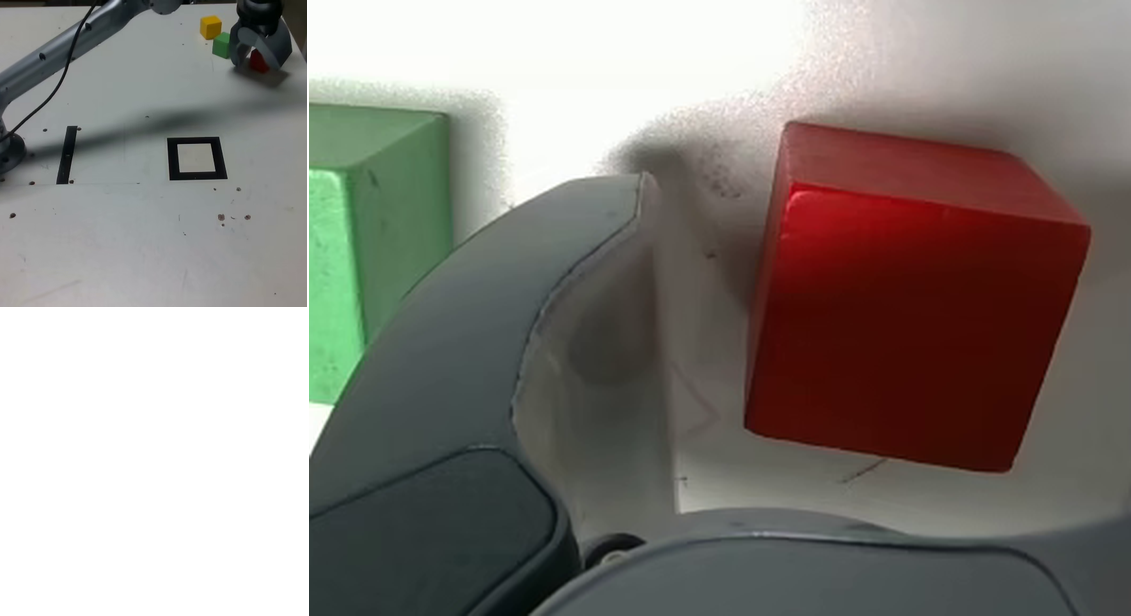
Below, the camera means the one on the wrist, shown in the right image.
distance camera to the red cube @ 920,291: 0.111 meters
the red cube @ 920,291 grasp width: 0.041 meters
